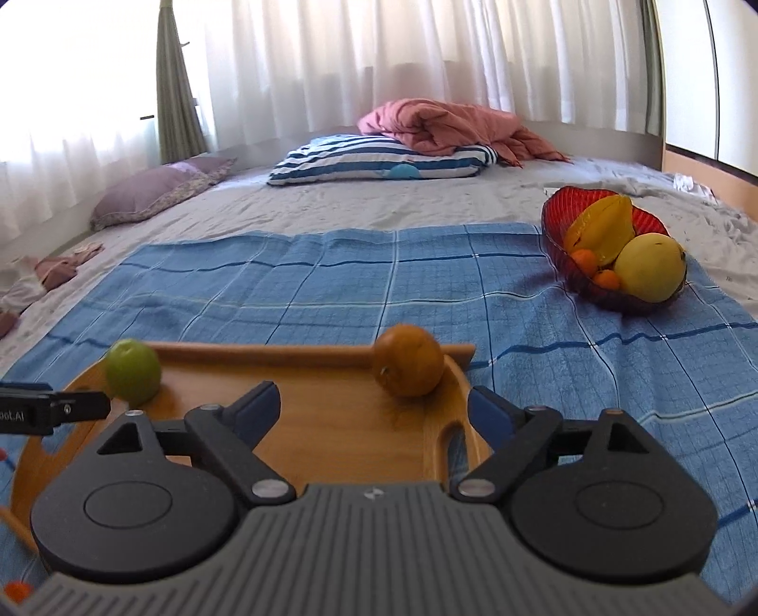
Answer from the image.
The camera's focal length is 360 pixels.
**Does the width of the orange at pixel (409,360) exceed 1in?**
yes

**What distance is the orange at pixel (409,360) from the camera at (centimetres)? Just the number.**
23.5

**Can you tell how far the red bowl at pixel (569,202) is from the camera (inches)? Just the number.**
16.7

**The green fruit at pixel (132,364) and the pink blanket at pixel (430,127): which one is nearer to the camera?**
green fruit

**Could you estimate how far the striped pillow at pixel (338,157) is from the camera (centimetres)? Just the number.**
102.0

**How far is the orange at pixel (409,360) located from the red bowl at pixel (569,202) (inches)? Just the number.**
14.1

